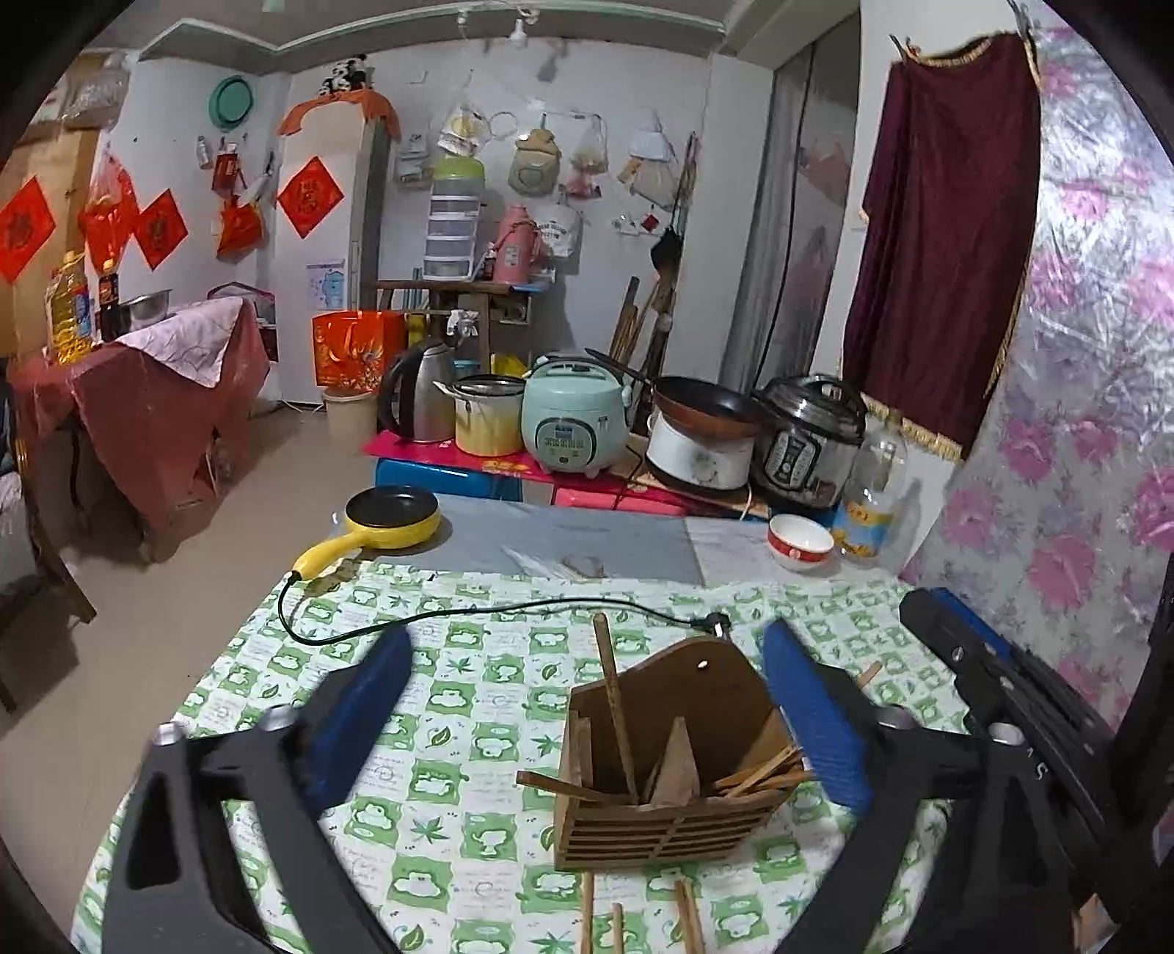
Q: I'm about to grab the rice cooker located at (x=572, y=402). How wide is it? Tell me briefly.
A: Probably around 20.4 cm.
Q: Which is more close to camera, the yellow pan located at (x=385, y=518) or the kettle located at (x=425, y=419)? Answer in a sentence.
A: The yellow pan is in front.
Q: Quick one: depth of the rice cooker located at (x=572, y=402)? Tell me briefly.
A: 82.4 cm from the camera.
